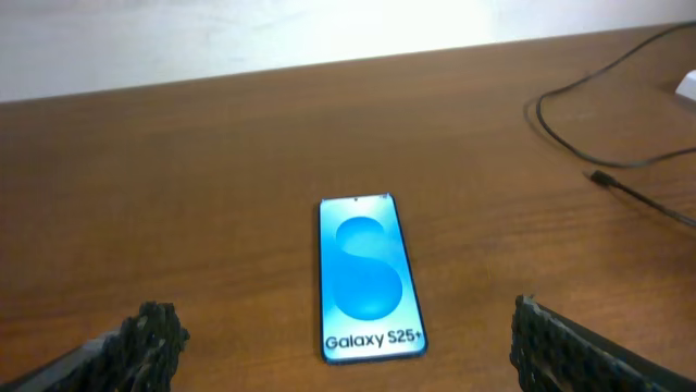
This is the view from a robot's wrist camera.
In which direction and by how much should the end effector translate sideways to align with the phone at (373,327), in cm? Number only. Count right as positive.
2
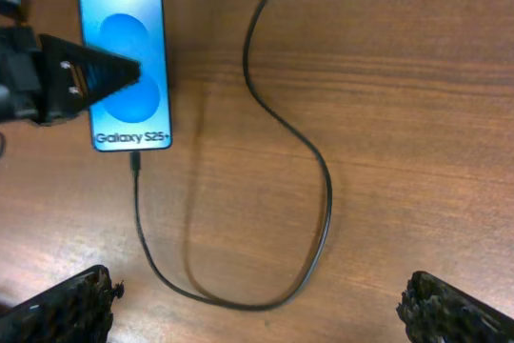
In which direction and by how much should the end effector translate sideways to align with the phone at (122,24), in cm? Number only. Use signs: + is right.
-13
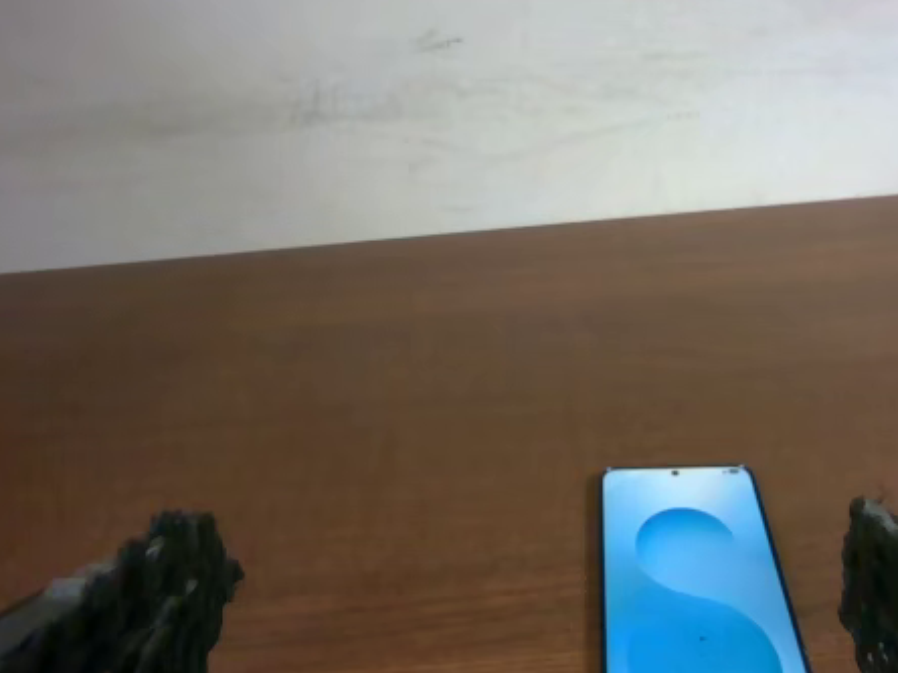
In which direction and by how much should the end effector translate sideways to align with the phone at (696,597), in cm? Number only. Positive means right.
6
